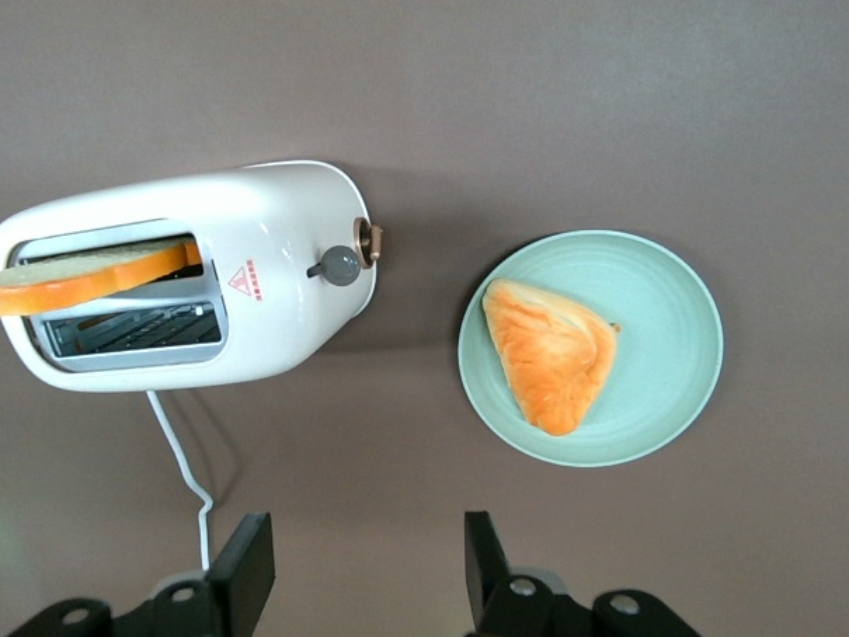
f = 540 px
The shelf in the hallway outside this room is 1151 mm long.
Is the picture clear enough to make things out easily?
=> Yes, the main objects are easy to make out, with soft shadows on the surface around them.
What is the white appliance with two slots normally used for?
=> It is normally used for toasting slices of bread.
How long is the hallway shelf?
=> 1151 mm
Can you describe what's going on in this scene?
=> A white two-slot toaster lies on the left of a plain brownish-grey surface, with a slice of bread sticking out of one slot. To its right, a golden-brown piece of bread or pastry rests on a pale green plate. Two black gripper fingers reach in from the bottom edge.
Gripper-to-grey dial near (337,264) alignment offset, please. Give it in cm.
=> Left: 3.2 cm; up: 7.5 cm.
